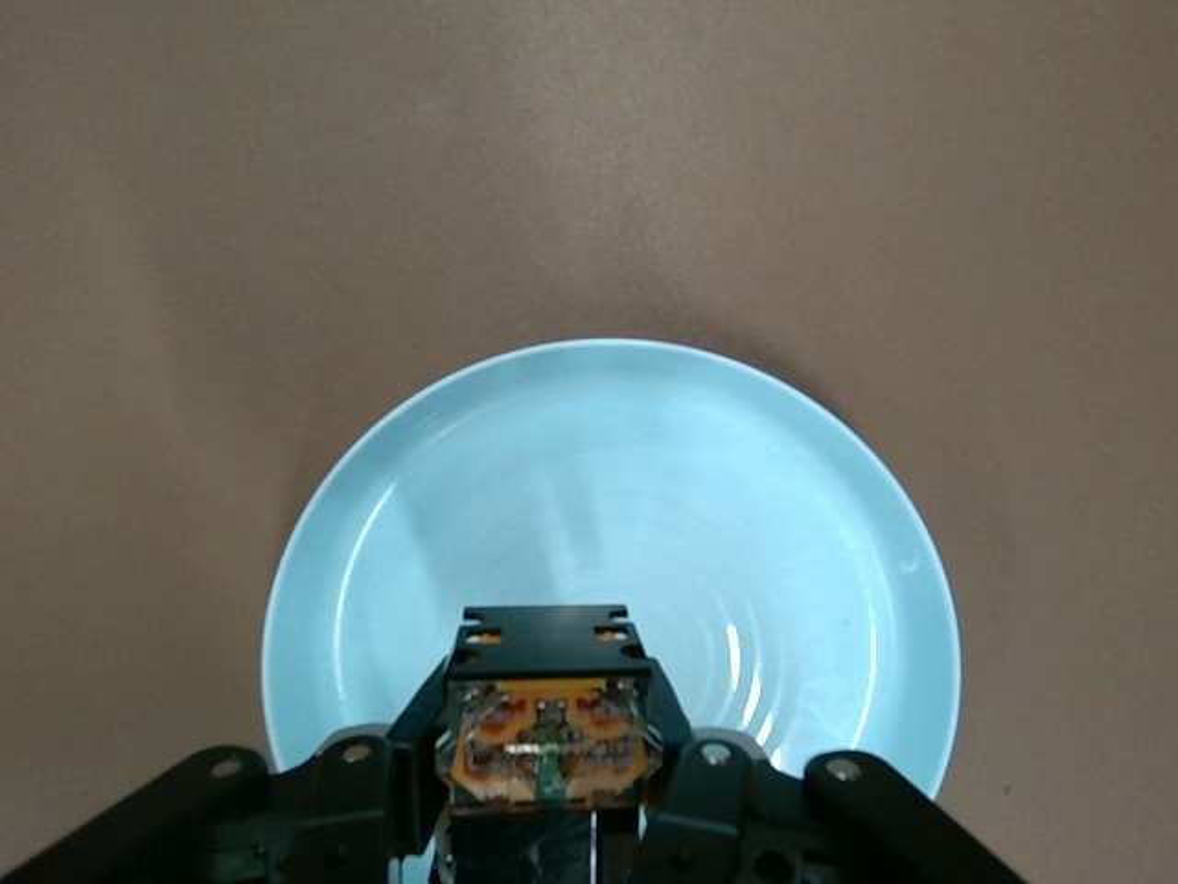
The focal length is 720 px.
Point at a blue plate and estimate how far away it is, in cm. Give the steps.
Position in the image: (665, 479)
Edge pixels: (288, 546), (943, 574)
Apparent span = sqrt((943 - 288)^2 + (574 - 546)^2) = 656 px
Actual span ≈ 17.3 cm
Depth = focal length * actual span / apparent span = 720 * 17.3 / 656 = 19.0 cm
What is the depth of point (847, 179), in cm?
19.4
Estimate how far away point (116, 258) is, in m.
0.199
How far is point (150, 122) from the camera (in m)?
0.195
